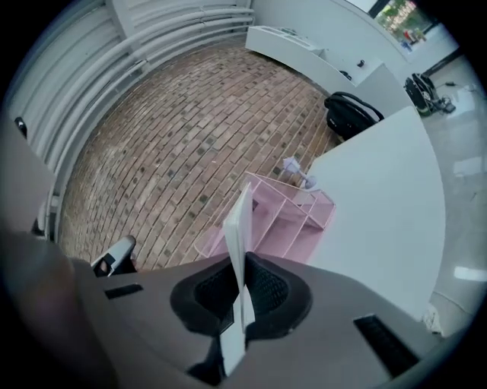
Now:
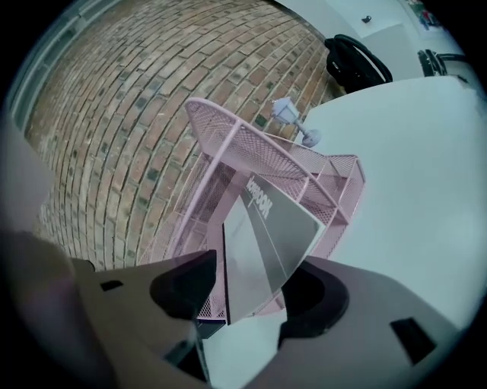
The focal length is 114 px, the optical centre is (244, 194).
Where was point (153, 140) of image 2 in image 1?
[207, 177]
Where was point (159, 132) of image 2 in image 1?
[211, 173]
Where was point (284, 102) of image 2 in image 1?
[289, 160]
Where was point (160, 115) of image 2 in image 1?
[213, 162]
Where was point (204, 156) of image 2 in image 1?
[238, 192]
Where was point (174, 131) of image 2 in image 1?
[221, 174]
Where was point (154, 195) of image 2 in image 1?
[201, 212]
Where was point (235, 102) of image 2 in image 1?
[260, 158]
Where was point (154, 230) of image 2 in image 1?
[193, 237]
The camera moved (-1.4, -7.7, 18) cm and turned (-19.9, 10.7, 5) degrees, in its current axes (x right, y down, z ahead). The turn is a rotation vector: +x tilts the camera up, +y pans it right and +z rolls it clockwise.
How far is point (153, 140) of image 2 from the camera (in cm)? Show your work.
Match in image 1: (207, 177)
Lens distortion: too large to triangulate
Estimated depth ~ 29.6 cm
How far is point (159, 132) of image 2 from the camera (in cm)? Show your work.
Match in image 1: (211, 173)
Lens distortion: too large to triangulate
Estimated depth ~ 29.7 cm
